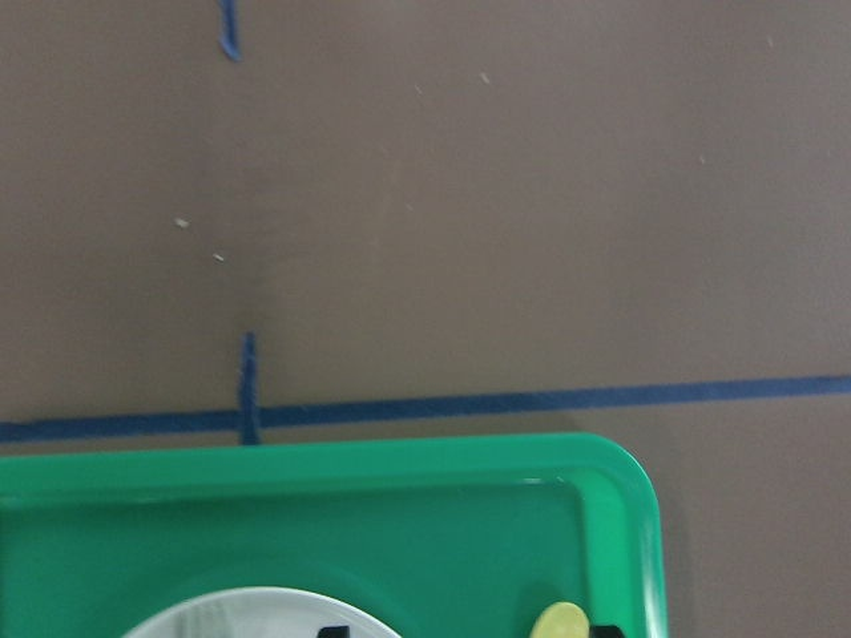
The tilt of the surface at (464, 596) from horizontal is 2 deg.
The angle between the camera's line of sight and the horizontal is 82 deg.
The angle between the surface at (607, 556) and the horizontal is 39 deg.
